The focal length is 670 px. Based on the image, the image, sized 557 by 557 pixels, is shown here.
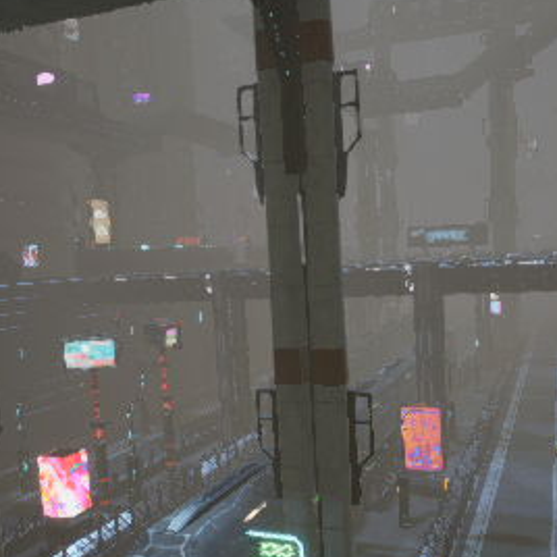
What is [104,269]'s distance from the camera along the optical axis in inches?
2151

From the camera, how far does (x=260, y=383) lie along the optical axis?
67.7 m

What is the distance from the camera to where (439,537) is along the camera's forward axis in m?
26.0

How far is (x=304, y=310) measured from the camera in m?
19.9

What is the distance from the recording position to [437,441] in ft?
128

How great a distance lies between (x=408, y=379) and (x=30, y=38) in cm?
4463

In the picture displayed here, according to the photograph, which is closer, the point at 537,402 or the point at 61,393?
the point at 61,393

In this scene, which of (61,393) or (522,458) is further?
(61,393)

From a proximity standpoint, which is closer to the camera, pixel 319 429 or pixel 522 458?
pixel 319 429

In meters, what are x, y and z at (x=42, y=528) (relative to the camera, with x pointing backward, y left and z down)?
(-31.66, 11.20, 12.20)

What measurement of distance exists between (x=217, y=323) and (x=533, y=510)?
2292 centimetres

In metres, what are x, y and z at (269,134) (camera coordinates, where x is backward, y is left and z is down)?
(-19.41, 0.18, -3.97)

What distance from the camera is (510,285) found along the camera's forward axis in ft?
121

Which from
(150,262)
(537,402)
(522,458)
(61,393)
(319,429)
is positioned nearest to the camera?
(319,429)

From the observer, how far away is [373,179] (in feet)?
263

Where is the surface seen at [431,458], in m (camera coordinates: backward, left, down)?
(-39.80, -9.57, 11.32)

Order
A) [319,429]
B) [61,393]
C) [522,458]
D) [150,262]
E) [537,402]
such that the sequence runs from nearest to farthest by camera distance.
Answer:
[319,429] → [522,458] → [61,393] → [537,402] → [150,262]

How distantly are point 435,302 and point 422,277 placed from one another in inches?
102

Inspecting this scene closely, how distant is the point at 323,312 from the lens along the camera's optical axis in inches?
748

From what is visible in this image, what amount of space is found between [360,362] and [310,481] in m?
39.7

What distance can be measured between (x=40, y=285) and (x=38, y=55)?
994 inches

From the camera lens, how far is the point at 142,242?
78461 millimetres

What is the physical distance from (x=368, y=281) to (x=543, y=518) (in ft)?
54.1
